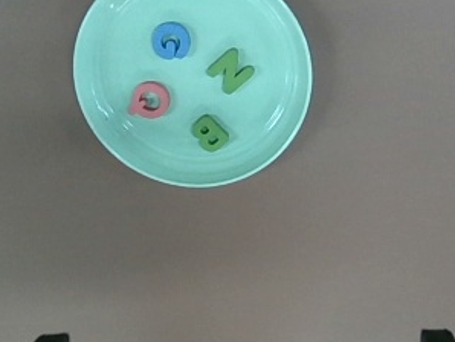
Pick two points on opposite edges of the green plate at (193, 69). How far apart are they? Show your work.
True size ≈ 19.6 cm
Edge pixels: (74, 72), (310, 72)
Size in the image = 310 - 74 = 236 px
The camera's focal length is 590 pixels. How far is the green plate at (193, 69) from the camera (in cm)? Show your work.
Distance from the camera = focal length * true size / size in the image = 590 * 19.6 / 236 = 49.0 cm
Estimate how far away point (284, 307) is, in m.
0.599
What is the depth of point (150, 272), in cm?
58.4
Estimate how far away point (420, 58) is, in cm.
51.3
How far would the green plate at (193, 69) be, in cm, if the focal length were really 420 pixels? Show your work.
Distance from the camera = focal length * true size / size in the image = 420 * 19.6 / 236 = 34.9 cm
